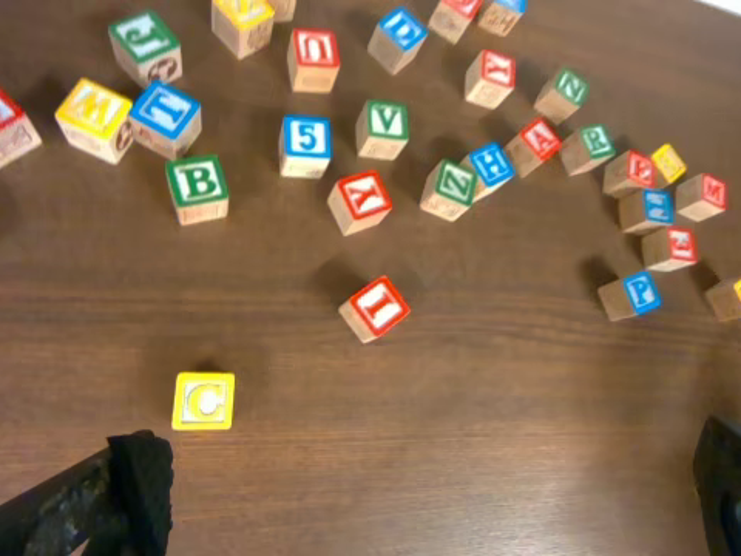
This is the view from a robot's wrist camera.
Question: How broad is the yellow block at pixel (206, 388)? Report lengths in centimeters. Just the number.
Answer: 3.0

